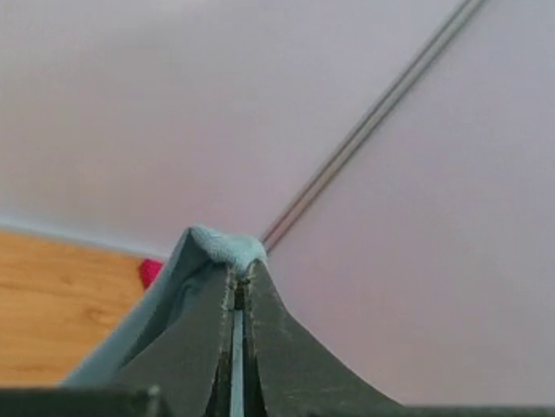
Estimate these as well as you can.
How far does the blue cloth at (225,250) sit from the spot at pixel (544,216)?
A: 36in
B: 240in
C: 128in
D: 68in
A: 36in
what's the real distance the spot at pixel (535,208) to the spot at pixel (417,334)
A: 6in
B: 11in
B: 11in
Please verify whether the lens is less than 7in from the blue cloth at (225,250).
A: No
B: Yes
B: Yes
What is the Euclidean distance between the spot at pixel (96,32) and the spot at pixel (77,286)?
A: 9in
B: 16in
B: 16in
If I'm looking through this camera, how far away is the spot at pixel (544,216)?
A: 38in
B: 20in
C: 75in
A: 38in
